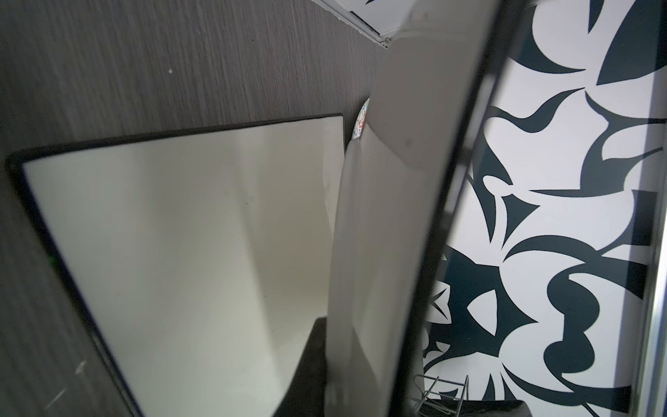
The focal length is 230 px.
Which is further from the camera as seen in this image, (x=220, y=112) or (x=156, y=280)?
(x=220, y=112)

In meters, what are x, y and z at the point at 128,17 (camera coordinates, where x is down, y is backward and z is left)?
(-0.086, -0.117, 0.108)

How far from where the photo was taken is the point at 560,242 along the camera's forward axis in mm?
463

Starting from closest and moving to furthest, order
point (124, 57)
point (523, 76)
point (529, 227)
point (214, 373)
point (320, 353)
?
point (320, 353) → point (124, 57) → point (214, 373) → point (523, 76) → point (529, 227)

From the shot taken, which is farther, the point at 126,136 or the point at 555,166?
the point at 555,166

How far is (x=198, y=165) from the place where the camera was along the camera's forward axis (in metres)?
0.14

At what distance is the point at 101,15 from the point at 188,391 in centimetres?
19.0

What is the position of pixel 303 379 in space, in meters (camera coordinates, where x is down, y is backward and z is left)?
(0.043, -0.060, 0.010)

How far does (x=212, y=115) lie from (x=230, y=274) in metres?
0.10

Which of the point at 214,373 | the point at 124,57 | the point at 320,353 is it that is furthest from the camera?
the point at 214,373

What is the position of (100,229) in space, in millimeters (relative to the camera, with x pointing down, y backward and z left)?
(13, -108, 112)

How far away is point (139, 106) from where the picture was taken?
4.76 inches

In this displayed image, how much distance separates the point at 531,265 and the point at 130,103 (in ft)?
2.17

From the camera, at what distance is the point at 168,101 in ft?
0.43

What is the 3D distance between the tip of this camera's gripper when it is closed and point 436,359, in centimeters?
73.5

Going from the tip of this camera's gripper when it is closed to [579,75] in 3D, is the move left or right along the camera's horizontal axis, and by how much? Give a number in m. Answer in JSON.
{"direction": "right", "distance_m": 0.403}

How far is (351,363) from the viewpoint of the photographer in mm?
67

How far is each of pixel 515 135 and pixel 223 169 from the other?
52.6cm

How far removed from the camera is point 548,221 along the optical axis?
1.526ft

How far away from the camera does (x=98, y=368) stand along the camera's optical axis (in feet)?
0.36

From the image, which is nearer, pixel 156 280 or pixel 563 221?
pixel 156 280

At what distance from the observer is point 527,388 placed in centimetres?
56.1

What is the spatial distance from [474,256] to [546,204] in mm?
172

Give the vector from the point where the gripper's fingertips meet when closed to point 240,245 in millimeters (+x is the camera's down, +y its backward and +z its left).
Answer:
(-20, -72, 72)

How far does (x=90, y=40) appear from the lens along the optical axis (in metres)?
0.11

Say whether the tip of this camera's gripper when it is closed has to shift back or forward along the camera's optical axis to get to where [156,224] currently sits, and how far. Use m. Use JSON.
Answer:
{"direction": "forward", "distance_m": 0.032}

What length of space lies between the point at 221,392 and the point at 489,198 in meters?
0.55
